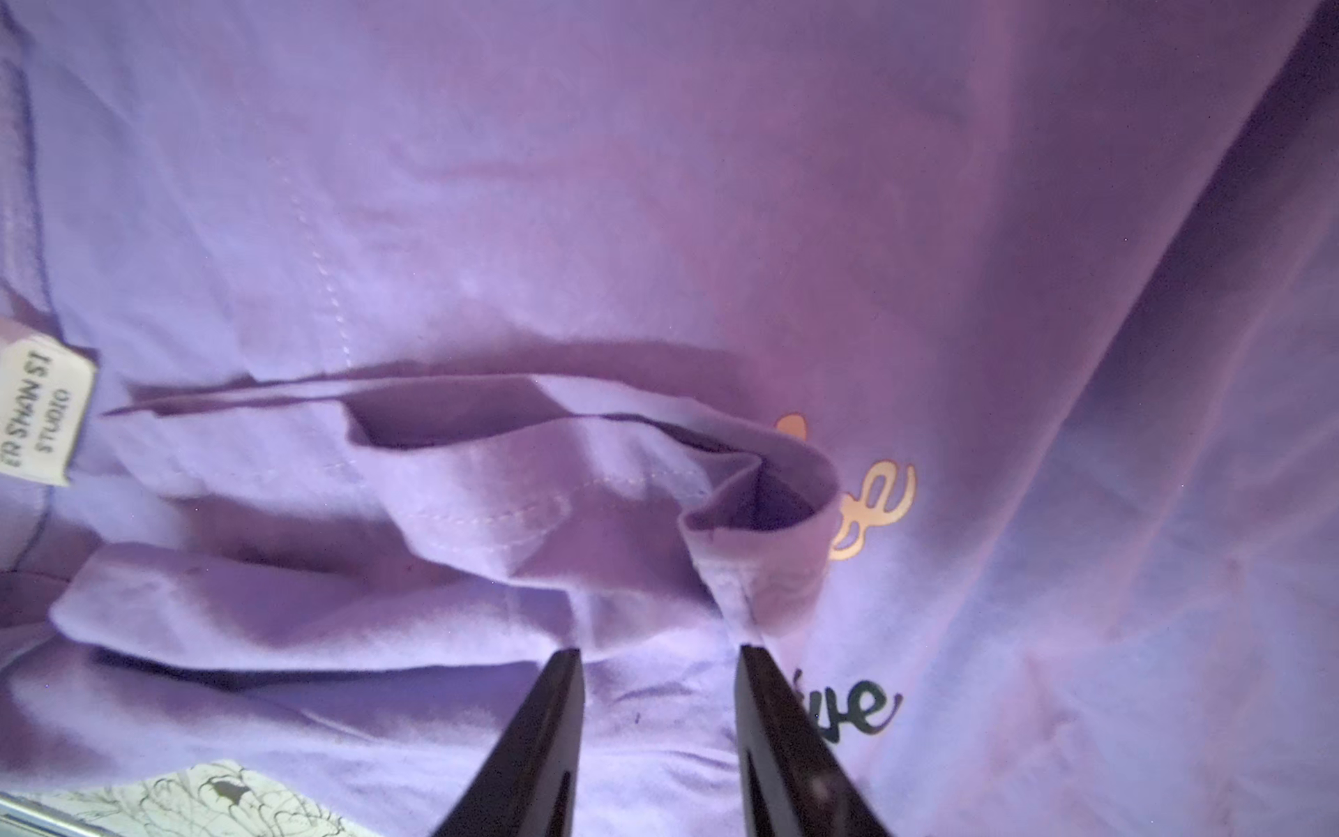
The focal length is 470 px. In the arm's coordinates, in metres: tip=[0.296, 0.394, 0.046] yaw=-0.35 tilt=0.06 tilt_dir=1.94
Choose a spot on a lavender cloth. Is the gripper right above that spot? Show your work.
Lavender cloth: at (964, 231)
Going straight down, the gripper lands at: (664, 616)
Offset right in the image ~ 0.055 m
Offset up in the image ~ 0.077 m
Image right, in the arm's axes = (cos(yaw), sin(yaw)) = (cos(-0.35), sin(-0.35)) = (0.939, -0.343)
Image up, in the arm's axes = (-sin(yaw), cos(yaw)) = (0.343, 0.939)
Move = offset right * image right + offset up * image up = 0.055 * (0.939, -0.343) + 0.077 * (0.343, 0.939) = (0.078, 0.053) m
New position = tip + move = (0.296, 0.394) + (0.078, 0.053) = (0.374, 0.447) m
Length of the move = sqrt(0.078**2 + 0.053**2) = 0.094 m
Lined up (within 0.02 m)? 0.094 >= 0.02, so no
